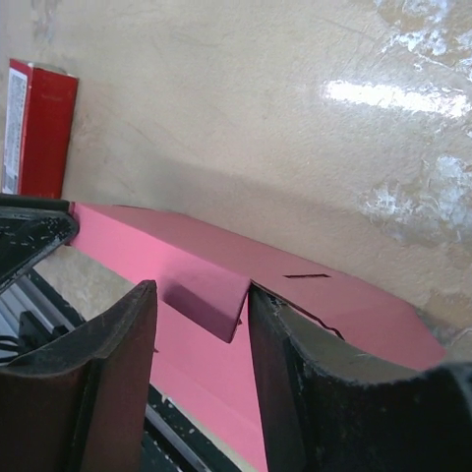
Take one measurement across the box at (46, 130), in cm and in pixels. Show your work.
Actual span ≈ 5.8 cm
Edge pixels: (6, 125), (70, 133)
Span in the image = √((70 - 6)² + (133 - 125)²) = 64 px
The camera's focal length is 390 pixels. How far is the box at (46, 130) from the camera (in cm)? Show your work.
Distance from the camera = focal length × actual span / span in the image = 390 × 5.8 / 64 = 35.3 cm
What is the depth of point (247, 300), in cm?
13.4
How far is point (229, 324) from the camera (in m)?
0.133
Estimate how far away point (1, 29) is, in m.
0.462
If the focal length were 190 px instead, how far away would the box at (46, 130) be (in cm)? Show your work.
Distance from the camera = focal length × actual span / span in the image = 190 × 5.8 / 64 = 17.2 cm
